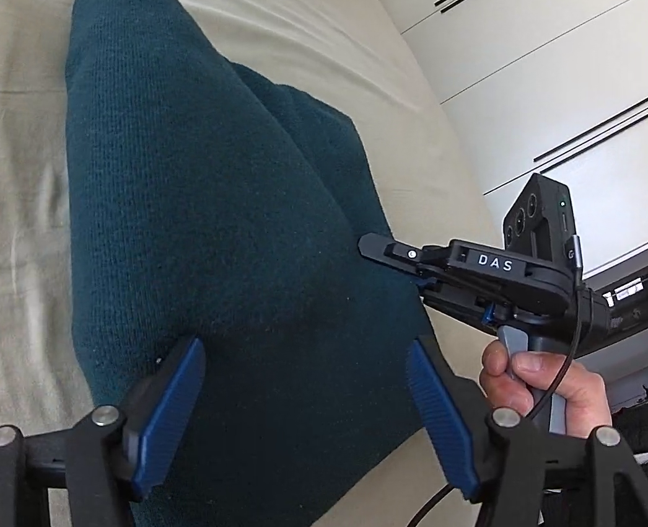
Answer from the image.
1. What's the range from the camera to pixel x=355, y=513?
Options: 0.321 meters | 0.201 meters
0.201 meters
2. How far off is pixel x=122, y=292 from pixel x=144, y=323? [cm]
1.2 centimeters
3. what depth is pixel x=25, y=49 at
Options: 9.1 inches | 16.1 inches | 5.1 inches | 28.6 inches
5.1 inches
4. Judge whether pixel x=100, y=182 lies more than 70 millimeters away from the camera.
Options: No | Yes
Yes
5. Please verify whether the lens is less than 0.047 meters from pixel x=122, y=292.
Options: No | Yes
No
